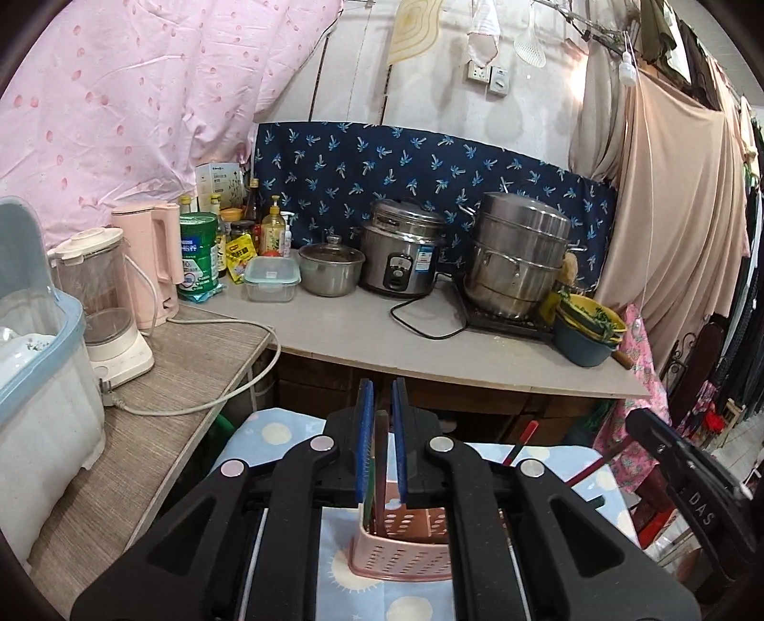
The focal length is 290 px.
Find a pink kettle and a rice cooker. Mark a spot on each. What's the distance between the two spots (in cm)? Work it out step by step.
Pink kettle: at (149, 225), depth ≈ 39.7 cm
Rice cooker: at (401, 240), depth ≈ 78.2 cm
Difference in the image plane ≈ 48.1 cm
Depth difference = 78.2 - 39.7 = 38.5 cm
Straight-line distance = √(difference in the image plane² + depth difference²) = √(48.1² + 38.5²) = 61.6 cm
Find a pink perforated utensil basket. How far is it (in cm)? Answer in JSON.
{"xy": [418, 559], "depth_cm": 19.6}
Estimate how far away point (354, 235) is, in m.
1.087
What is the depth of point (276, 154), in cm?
95.7
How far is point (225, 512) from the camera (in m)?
0.048
